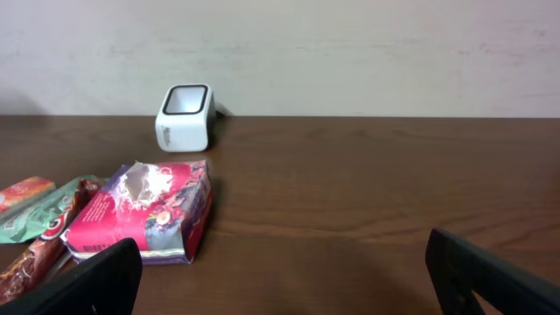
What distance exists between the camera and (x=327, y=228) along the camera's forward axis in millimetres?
330

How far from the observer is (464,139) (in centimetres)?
49.7

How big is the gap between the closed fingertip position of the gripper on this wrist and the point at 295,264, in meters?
0.21

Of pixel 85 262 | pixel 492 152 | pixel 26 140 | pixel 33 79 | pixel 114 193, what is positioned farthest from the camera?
pixel 33 79

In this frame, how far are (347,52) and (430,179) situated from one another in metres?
0.28

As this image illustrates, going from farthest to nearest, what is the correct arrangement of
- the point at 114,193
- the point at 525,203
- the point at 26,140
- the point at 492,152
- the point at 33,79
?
the point at 33,79 → the point at 26,140 → the point at 492,152 → the point at 525,203 → the point at 114,193

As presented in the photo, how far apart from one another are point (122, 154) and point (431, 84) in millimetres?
596

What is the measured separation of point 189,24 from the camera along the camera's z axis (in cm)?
54.4

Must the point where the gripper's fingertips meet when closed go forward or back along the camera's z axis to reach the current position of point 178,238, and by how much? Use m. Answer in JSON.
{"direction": "forward", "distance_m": 0.174}

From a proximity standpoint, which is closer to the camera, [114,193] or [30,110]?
[114,193]

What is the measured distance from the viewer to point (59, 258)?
0.958 ft

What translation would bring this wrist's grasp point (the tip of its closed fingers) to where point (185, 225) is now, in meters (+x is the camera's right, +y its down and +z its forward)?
(-0.089, 0.032, 0.182)

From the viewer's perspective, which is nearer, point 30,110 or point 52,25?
point 52,25

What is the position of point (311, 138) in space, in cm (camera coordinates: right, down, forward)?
(6.2, -3.2, 52.3)

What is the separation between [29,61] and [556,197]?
3.195 feet

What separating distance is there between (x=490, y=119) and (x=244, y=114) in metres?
0.50

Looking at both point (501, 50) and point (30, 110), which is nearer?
point (501, 50)

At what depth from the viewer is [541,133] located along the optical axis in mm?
504

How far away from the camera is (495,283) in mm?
65

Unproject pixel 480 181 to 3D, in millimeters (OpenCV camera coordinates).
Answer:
(283, 35, 392)

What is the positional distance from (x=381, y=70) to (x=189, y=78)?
392 millimetres

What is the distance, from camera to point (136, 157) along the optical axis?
0.49 metres

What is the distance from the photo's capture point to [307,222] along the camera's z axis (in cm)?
33.9

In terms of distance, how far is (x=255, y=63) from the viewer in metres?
0.57

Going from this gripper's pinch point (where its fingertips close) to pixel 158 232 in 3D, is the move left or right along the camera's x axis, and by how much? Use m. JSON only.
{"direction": "left", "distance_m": 0.111}

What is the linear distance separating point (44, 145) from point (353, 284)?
0.61 m

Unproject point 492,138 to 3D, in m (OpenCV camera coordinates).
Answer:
(0.379, -0.031, 0.496)
